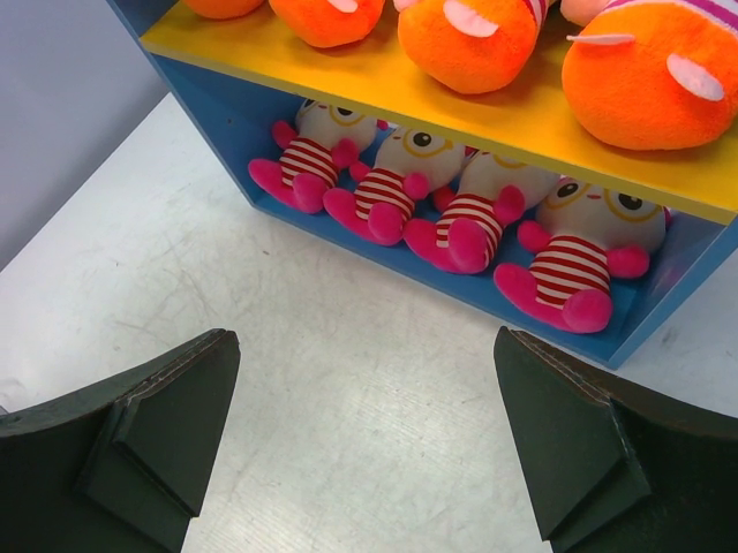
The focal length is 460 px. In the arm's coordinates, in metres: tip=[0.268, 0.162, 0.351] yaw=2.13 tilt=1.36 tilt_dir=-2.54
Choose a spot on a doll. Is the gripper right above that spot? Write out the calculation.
Doll: pixel (326, 23)
Going straight down, the gripper lands at: (439, 453)
Gap right in the picture ~ -0.036 m
Gap up in the picture ~ 0.248 m
Picture right, in the arm's axes = (cos(yaw), sin(yaw)) = (cos(2.13), sin(2.13)) = (-0.531, 0.848)
Picture up, in the arm's axes = (-sin(yaw), cos(yaw)) = (-0.848, -0.531)
Move = gap right * picture right + gap up * picture up = -0.036 * (-0.531, 0.848) + 0.248 * (-0.848, -0.531) = (-0.191, -0.162) m
Goal = tip + move = (0.268, 0.162) + (-0.191, -0.162) = (0.077, 0.000) m
Length of the move = sqrt((-0.191)**2 + (-0.162)**2) = 0.250 m
Lined up (within 0.02 m)? 0.250 >= 0.02, so no
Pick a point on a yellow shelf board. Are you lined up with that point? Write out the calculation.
Yellow shelf board: pixel (524, 121)
Going straight down, the gripper lands at: (439, 453)
Gap right in the picture ~ 0.085 m
Gap up in the picture ~ 0.163 m
Picture right, in the arm's axes = (cos(yaw), sin(yaw)) = (cos(2.13), sin(2.13)) = (-0.531, 0.848)
Picture up, in the arm's axes = (-sin(yaw), cos(yaw)) = (-0.848, -0.531)
Move = gap right * picture right + gap up * picture up = 0.085 * (-0.531, 0.848) + 0.163 * (-0.848, -0.531) = (-0.183, -0.014) m
Goal = tip + move = (0.268, 0.162) + (-0.183, -0.014) = (0.085, 0.148) m
Length of the move = sqrt((-0.183)**2 + (-0.014)**2) = 0.184 m
Lined up (within 0.02 m)? 0.184 >= 0.02, so no
